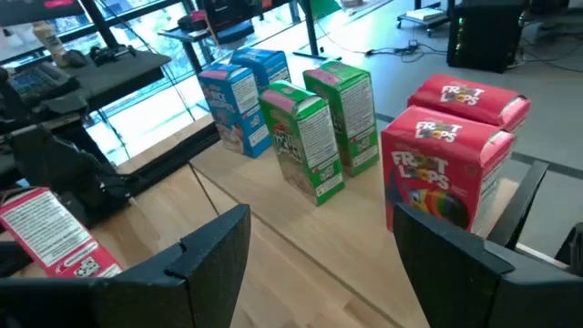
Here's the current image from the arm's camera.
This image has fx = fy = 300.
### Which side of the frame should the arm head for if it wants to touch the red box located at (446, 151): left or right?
right

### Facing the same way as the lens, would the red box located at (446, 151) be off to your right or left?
right

